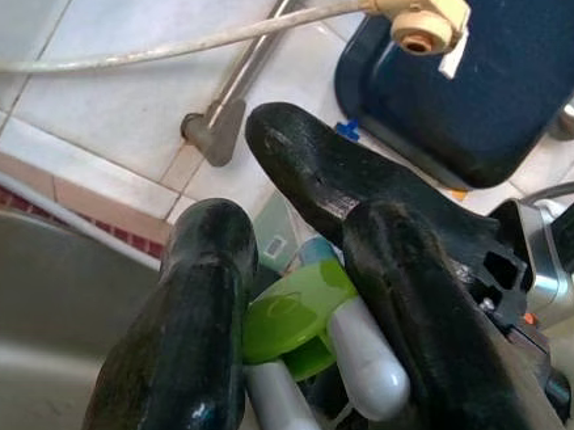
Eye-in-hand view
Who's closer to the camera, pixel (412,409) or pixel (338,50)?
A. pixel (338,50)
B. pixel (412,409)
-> B. pixel (412,409)
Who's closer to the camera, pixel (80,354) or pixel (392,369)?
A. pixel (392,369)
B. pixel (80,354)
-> A. pixel (392,369)
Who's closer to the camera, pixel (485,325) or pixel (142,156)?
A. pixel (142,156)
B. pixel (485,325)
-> B. pixel (485,325)
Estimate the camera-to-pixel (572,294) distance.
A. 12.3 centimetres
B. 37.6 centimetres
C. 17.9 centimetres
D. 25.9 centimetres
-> C. 17.9 centimetres
